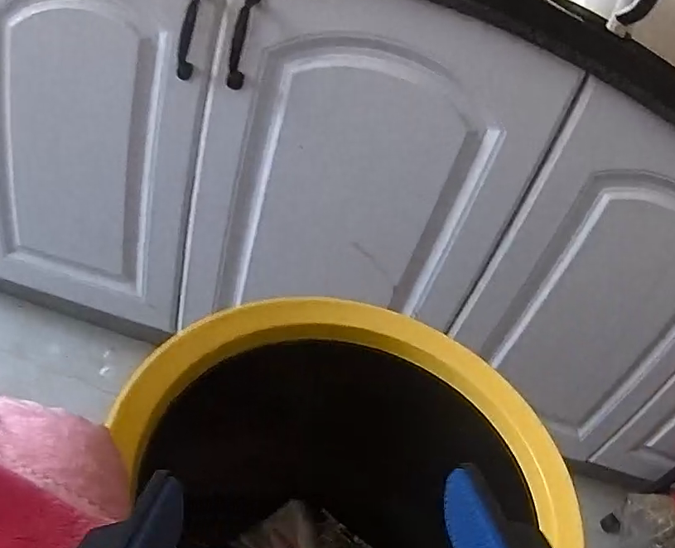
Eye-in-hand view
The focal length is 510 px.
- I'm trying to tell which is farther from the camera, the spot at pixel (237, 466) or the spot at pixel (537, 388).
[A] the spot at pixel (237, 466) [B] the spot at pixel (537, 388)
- B
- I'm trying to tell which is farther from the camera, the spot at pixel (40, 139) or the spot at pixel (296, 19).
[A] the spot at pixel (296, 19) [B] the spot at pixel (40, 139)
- B
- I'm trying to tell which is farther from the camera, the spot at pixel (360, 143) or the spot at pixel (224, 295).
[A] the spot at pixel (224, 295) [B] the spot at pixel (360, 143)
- A
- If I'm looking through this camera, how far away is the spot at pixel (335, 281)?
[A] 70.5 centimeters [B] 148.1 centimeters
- A
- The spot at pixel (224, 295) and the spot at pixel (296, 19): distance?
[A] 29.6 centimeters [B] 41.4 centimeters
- B
